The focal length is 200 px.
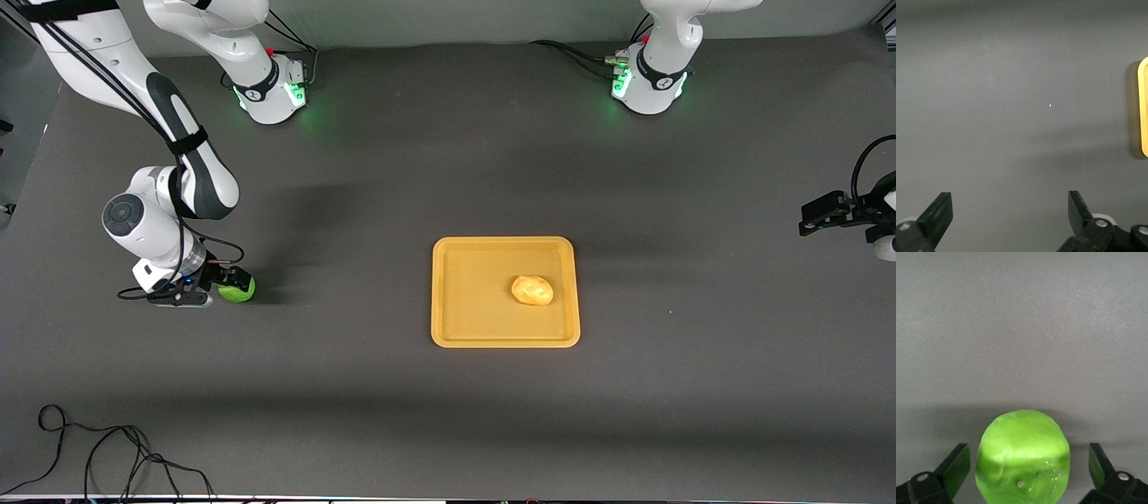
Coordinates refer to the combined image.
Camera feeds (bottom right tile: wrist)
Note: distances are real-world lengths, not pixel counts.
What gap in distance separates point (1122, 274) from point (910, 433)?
256 mm

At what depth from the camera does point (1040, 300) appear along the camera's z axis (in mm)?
191

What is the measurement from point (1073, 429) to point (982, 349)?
0.116 m

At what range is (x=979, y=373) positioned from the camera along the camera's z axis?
0.651 feet

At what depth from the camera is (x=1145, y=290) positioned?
0.184 m

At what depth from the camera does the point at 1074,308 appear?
18.9cm

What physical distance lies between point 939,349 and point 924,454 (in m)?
0.104

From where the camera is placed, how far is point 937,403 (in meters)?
0.203

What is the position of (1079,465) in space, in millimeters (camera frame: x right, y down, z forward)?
(57, 87, 197)

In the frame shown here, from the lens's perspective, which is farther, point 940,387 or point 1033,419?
point 940,387

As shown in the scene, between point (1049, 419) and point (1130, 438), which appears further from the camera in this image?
point (1130, 438)

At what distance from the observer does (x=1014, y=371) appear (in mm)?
196

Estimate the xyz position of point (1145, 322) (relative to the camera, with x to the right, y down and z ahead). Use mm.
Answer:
(118, -53, 185)

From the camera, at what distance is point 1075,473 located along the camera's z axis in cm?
19.7

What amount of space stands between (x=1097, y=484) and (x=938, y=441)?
0.153 meters

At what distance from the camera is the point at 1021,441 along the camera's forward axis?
0.126 m

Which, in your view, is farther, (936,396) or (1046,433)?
(936,396)
